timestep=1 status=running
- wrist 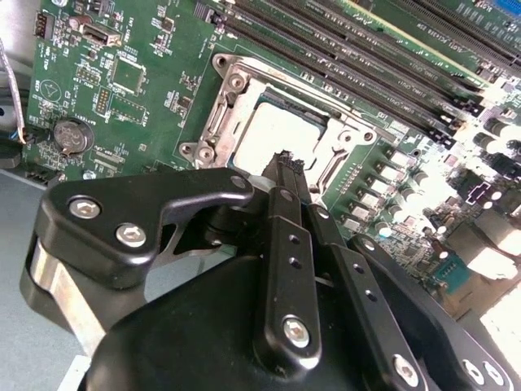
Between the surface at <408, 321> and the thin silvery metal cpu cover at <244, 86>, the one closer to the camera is the surface at <408, 321>.
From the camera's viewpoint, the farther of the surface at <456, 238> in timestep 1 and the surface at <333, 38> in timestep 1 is the surface at <456, 238> in timestep 1.
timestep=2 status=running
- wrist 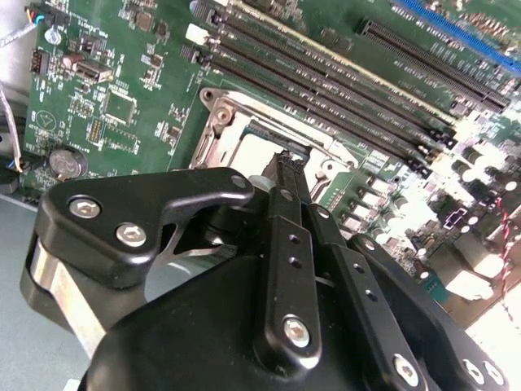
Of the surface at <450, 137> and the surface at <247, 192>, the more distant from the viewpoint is the surface at <450, 137>.
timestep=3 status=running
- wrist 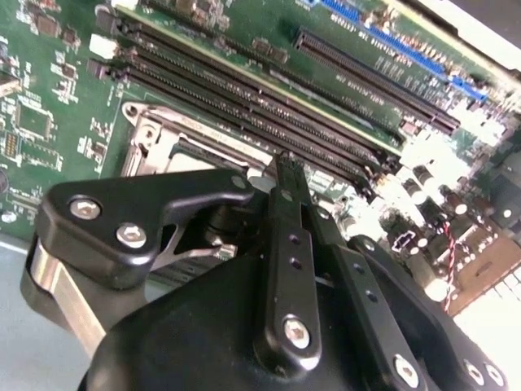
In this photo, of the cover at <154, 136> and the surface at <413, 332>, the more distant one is the cover at <154, 136>.
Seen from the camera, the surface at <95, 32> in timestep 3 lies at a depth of 14.5 cm.
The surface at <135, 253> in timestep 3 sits 6.8 cm from the camera.
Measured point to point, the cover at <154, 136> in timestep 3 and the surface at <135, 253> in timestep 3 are 10.7 cm apart.
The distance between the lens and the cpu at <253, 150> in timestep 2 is 18.8 cm.
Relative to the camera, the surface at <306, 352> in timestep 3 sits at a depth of 6.0 cm.
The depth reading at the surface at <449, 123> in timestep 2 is 17.3 cm.
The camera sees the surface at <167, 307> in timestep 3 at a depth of 6.4 cm.
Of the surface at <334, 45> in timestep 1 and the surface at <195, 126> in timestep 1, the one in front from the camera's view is the surface at <334, 45> in timestep 1.
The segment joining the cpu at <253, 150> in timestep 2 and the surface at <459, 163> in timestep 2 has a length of 12.6 cm.
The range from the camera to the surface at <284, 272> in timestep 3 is 7.8 cm.
